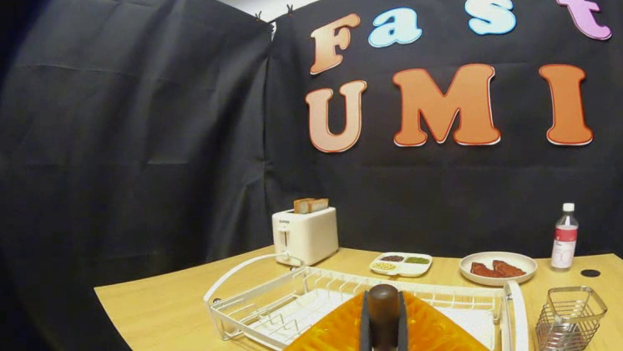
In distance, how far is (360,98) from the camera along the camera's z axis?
0.963m

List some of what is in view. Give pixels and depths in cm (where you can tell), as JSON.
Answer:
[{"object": "orange plate", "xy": [440, 339]}, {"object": "spoon", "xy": [382, 312], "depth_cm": 10.3}]

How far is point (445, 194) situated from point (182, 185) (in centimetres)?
96.5

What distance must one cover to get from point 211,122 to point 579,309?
1.297 metres

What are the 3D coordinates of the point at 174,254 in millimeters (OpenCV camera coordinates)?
(-575, 347, 970)

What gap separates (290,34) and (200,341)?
4.761 feet

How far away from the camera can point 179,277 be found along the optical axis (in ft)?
1.985

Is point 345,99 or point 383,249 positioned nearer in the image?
point 383,249

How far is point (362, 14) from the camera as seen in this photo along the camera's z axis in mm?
1000

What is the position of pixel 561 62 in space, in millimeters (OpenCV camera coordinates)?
(738, -432, 509)

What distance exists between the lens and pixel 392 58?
2.926 feet

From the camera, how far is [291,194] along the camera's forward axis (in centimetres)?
115.4

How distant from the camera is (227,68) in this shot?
45.45 inches

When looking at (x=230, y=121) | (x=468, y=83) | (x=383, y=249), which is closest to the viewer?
(x=468, y=83)

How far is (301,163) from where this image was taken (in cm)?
112.3

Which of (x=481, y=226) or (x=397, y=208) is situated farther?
(x=397, y=208)

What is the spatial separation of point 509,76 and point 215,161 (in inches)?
45.56

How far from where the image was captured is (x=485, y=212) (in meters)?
0.674
